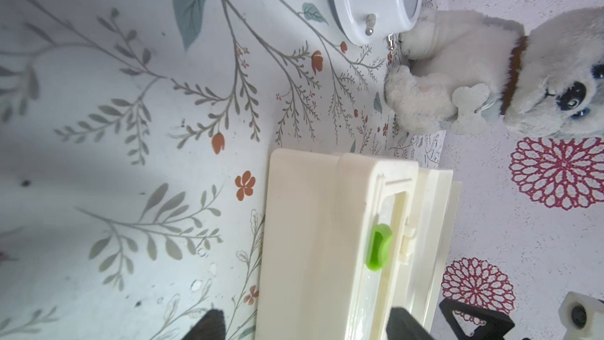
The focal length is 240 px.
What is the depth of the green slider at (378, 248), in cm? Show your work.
Real span ≈ 2.5 cm
Endpoints: (374, 271), (383, 223)
Span in pixels = √((383 − 374)² + (271 − 223)²) = 49 px
Depth = focal length × real span ÷ span in pixels = 240 × 2.5 ÷ 49 = 12.2 cm
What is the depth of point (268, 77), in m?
0.153
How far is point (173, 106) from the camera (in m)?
0.113
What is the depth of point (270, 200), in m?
0.163
